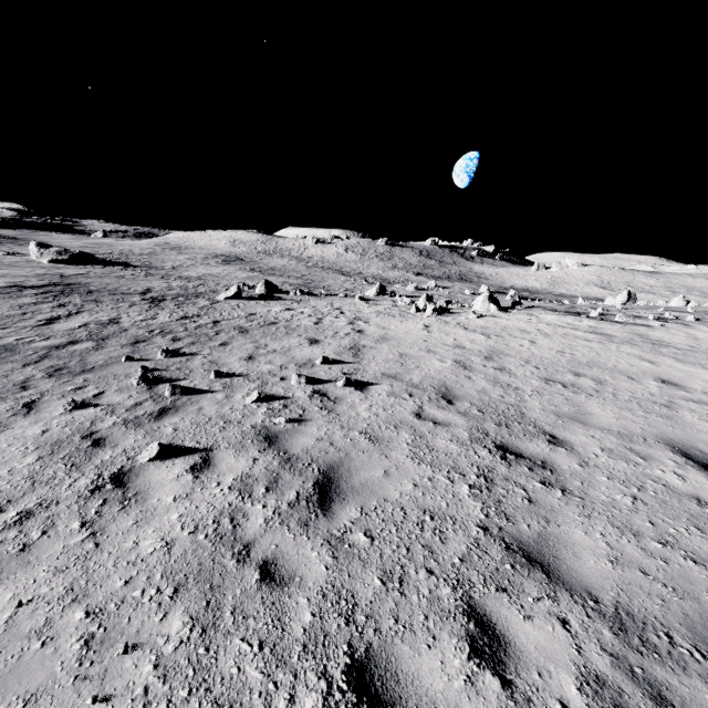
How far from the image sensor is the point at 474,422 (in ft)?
22.3

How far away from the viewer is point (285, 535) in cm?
396

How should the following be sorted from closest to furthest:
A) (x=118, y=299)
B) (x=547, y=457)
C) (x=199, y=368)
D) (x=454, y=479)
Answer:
1. (x=454, y=479)
2. (x=547, y=457)
3. (x=199, y=368)
4. (x=118, y=299)

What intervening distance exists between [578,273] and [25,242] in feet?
367

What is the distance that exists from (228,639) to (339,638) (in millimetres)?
902

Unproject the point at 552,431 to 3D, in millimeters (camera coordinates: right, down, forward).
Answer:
(3629, 1425, 6469)

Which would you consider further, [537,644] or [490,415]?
[490,415]

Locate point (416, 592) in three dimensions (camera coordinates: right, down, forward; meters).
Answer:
(0.59, 2.26, 3.35)

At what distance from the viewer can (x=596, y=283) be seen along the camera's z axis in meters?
70.2

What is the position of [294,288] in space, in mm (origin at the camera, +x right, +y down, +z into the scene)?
(-6358, -7071, 38031)

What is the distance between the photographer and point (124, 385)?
8.35 meters

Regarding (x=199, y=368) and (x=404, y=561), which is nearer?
(x=404, y=561)

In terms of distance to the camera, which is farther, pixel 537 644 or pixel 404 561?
pixel 404 561

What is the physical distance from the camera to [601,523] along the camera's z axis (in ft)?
14.0

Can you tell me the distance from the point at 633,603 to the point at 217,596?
3.85m

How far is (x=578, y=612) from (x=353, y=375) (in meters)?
6.71

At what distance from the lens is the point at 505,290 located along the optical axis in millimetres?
56469

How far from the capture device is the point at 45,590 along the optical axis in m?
3.26

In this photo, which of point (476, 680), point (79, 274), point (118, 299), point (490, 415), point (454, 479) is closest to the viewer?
point (476, 680)

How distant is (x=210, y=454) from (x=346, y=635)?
347 centimetres

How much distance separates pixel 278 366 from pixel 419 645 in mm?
7871

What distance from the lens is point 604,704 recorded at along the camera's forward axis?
2551mm

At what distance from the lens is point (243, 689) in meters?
2.56
